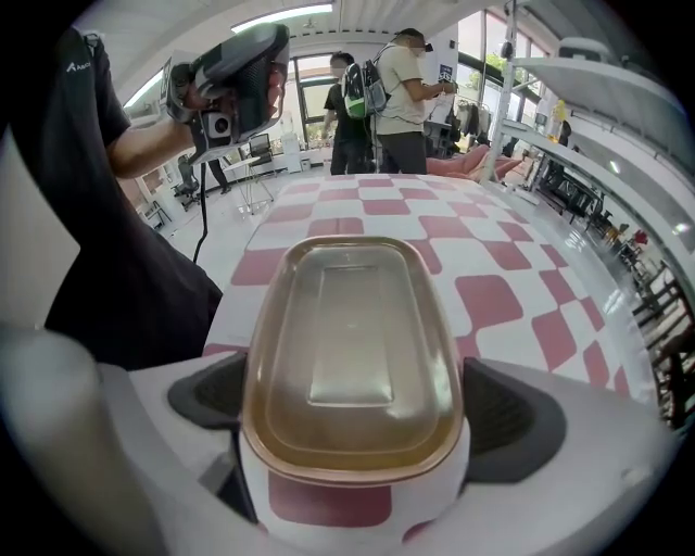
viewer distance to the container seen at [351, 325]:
12 cm
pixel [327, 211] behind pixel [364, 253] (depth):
16 cm
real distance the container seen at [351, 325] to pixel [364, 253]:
6 cm
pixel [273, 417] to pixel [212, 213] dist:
349 cm
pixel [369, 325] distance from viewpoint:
11 cm
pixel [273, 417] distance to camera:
8 cm
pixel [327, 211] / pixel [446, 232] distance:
21 cm
